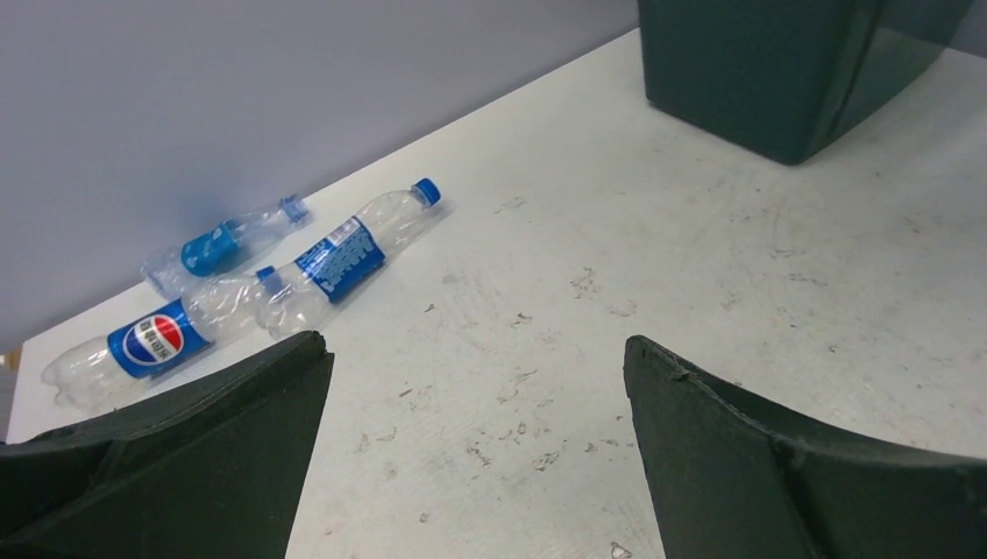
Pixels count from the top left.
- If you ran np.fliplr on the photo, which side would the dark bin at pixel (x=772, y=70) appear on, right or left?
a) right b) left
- b)
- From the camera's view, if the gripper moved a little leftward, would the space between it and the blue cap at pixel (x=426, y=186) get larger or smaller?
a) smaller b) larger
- a)
